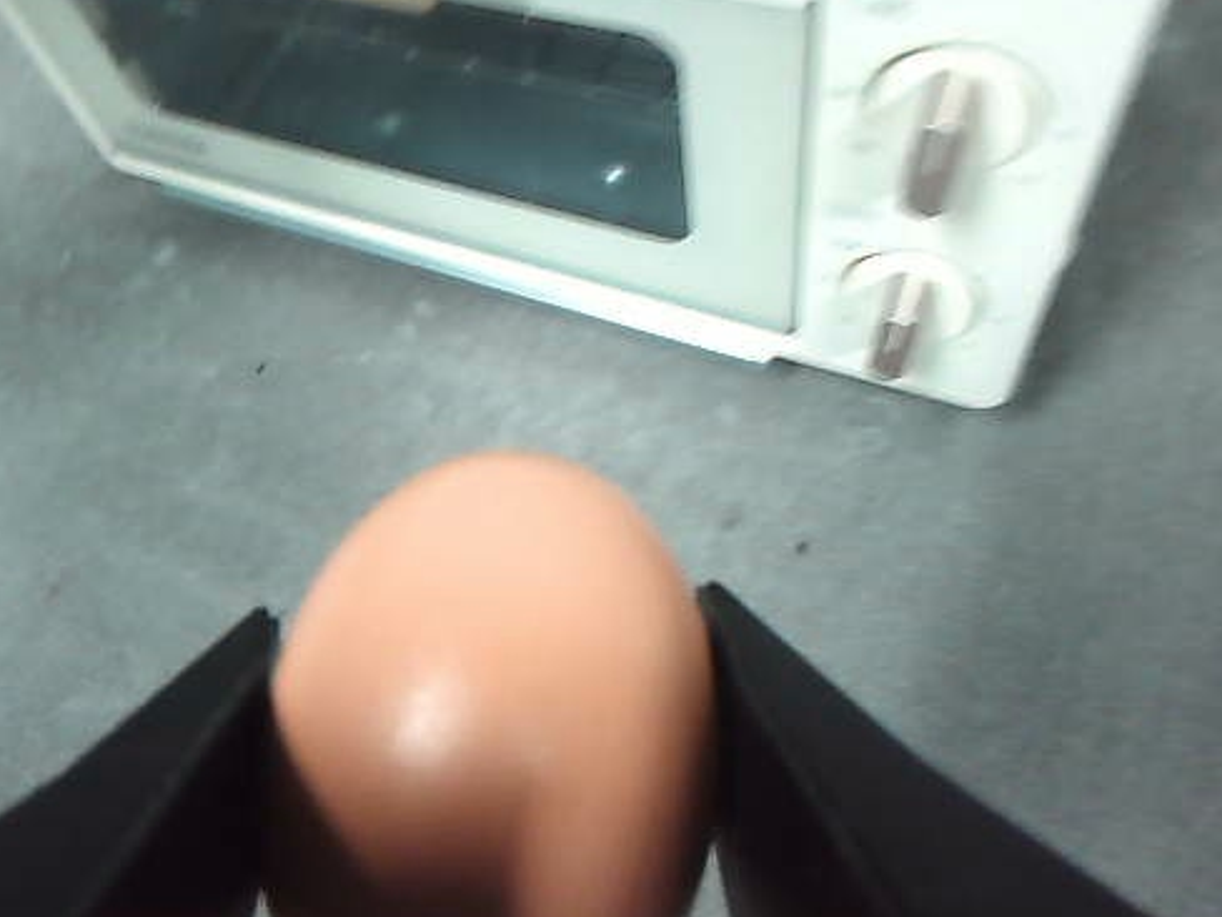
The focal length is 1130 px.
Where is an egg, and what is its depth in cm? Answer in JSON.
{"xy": [492, 780], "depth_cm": 8.5}
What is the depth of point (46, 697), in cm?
39.2
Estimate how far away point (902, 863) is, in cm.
7.2
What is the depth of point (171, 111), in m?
0.45
